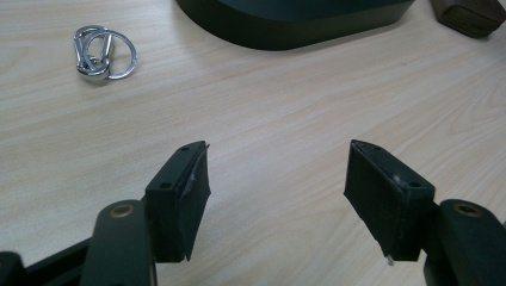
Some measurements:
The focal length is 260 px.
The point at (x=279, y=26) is 0.024 metres above the table.
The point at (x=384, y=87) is 0.000 metres above the table.
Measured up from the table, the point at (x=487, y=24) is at 0.020 metres.
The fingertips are 0.047 metres off the table.
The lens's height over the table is 0.142 metres.
